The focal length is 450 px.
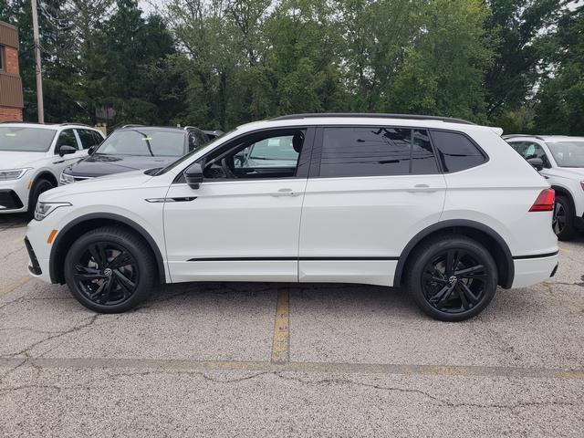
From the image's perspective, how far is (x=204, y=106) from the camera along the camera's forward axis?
35.0 m

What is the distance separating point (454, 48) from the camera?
98.7ft

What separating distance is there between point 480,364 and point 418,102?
2929 cm

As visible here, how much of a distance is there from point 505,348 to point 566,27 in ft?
119

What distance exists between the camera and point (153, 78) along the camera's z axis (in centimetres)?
3456

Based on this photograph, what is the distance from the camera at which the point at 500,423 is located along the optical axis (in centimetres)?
256

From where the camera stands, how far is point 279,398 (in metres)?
2.79

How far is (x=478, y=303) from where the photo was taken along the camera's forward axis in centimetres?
389

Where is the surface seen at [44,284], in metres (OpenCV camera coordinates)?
(-2.66, 0.70, 4.80)

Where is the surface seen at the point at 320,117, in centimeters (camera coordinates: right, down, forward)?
(26, -92, 405)

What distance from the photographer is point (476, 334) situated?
372 centimetres

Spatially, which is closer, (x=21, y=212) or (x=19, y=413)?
(x=19, y=413)

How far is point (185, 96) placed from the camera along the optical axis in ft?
117

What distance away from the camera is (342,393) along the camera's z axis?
9.30ft

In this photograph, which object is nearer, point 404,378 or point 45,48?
point 404,378

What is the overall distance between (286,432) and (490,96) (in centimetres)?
3899

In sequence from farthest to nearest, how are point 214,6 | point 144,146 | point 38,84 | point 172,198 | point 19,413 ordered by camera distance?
point 214,6, point 38,84, point 144,146, point 172,198, point 19,413

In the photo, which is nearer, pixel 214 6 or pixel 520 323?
pixel 520 323

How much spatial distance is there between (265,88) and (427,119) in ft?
102

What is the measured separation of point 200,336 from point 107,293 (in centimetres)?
102

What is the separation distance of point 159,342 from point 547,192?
343 centimetres

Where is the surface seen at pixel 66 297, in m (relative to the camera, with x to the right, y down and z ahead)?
(-2.23, 0.78, 4.42)

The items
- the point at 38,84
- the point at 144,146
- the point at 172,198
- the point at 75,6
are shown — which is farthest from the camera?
the point at 75,6
